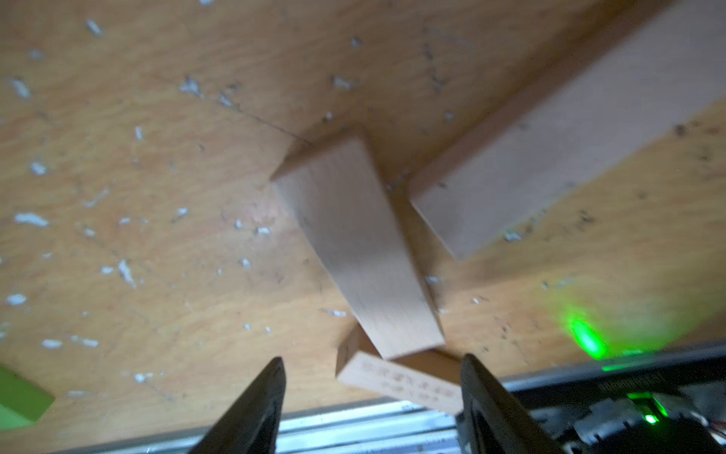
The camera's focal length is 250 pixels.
<question>Looking at this photo, what's the depth of the printed block near [396, 383] (inches)? Round it.</question>
<answer>5 inches</answer>
<question>Looking at this photo, what's the depth of the pale block near [357, 243] (inches)? Round it.</question>
<answer>3 inches</answer>
<question>Looking at this photo, what's the depth of point [394, 205] (inches)? Round it.</question>
<answer>4 inches</answer>
<question>Looking at this photo, what's the depth of point [208, 179] (inches)? Round it.</question>
<answer>3 inches</answer>
<question>Looking at this photo, what's the depth of point [504, 380] (inches)? Round it.</question>
<answer>6 inches</answer>
<question>Looking at this photo, what's the depth of point [171, 75] (inches)? Round it.</question>
<answer>3 inches</answer>
<question>please estimate depth for point [357, 68]
Answer in inches. Round it.</question>
<answer>3 inches</answer>
